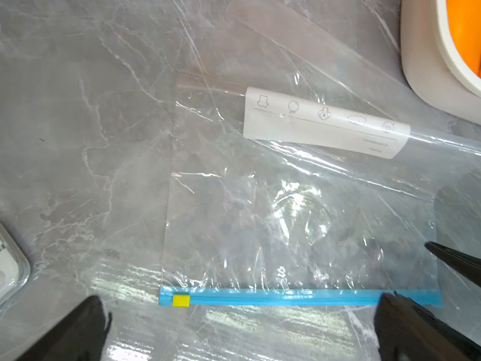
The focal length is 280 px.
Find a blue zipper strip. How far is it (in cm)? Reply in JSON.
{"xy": [201, 295], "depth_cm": 24.2}
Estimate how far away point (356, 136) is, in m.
0.251
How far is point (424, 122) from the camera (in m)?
0.303
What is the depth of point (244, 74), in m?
0.284
